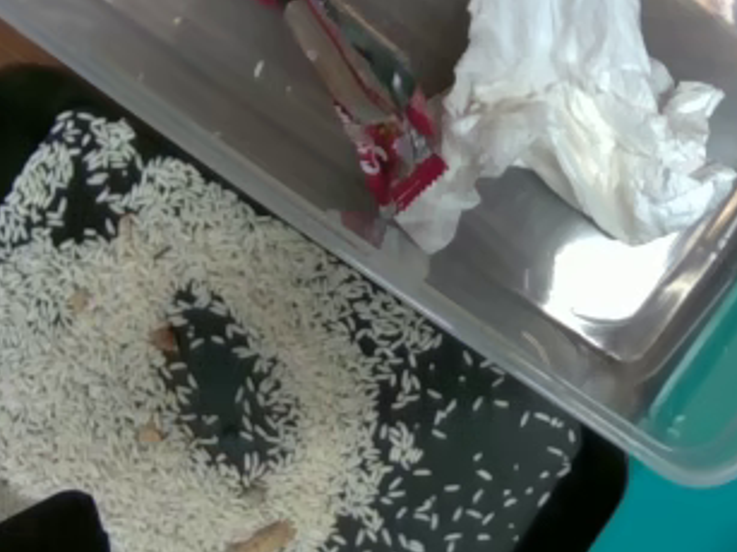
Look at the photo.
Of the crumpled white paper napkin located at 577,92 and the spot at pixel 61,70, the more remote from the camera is the spot at pixel 61,70.
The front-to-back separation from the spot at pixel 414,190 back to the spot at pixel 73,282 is 2 inches.
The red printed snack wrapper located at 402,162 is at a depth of 11 inches.
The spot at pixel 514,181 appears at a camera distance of 12 inches.
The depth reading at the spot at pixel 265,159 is 12 inches.
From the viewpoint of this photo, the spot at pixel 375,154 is 11 inches away.
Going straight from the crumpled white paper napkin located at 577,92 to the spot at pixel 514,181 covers 2 inches.
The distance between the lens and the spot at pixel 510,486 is 12 inches.
